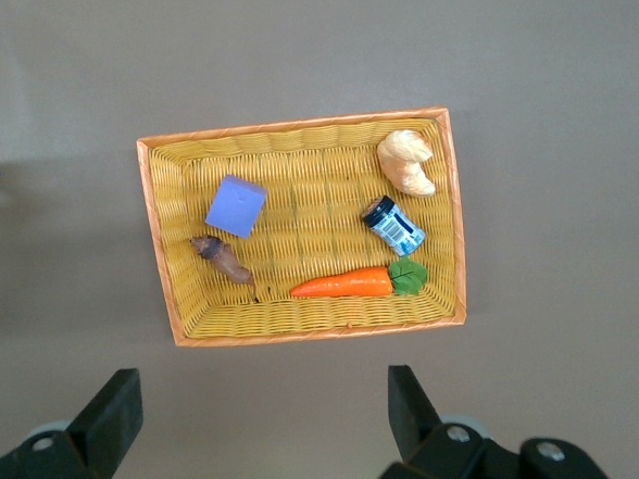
What's the fingertip-to-target distance if the target is the yellow basket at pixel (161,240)? Reply in plain English.
The yellow basket is located 16.1 inches from the end effector's fingertips.
